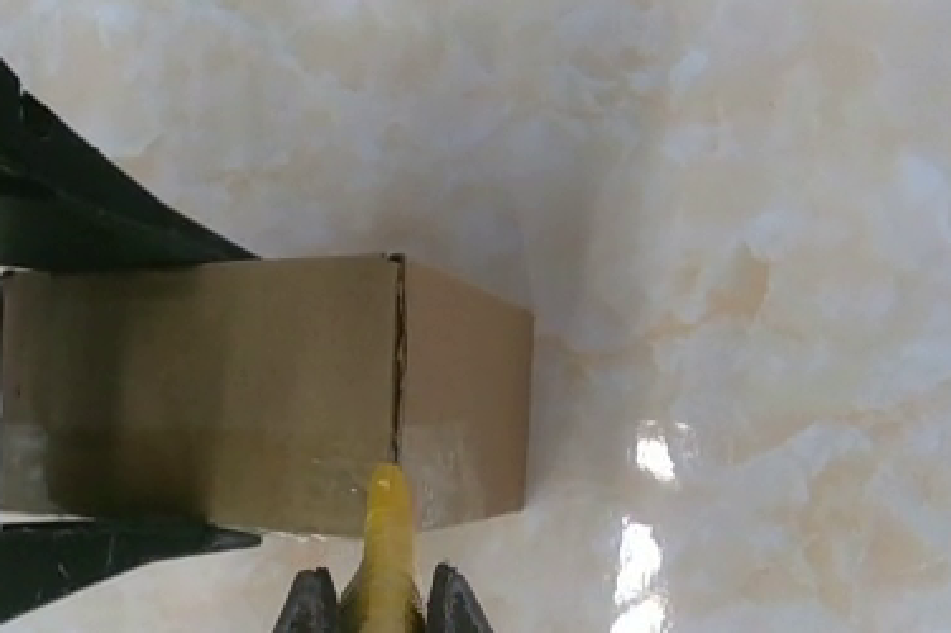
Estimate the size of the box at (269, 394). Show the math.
Physical size: about 14.3 cm
Opposite edges: (1, 394), (527, 394)
Size in the image = 527 - 1 = 526 px
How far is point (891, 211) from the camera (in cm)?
26.5
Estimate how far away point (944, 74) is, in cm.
26.0
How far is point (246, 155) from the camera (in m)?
0.338
